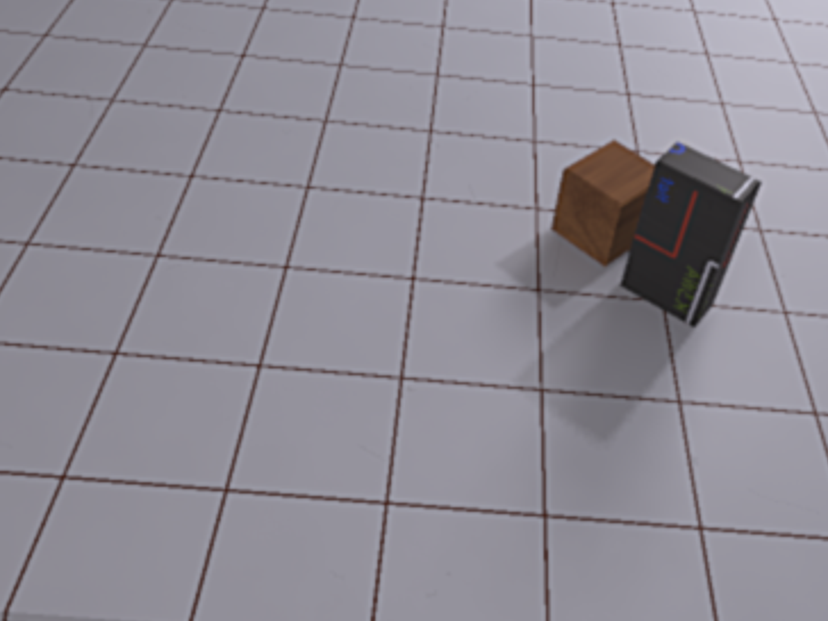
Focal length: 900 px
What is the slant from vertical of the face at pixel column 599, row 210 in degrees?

1 deg

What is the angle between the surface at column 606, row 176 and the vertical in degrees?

89 deg

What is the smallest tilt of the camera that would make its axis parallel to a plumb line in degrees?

43 deg

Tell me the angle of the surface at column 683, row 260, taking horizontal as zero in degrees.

90 deg

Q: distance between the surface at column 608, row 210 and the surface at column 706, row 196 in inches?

2 inches

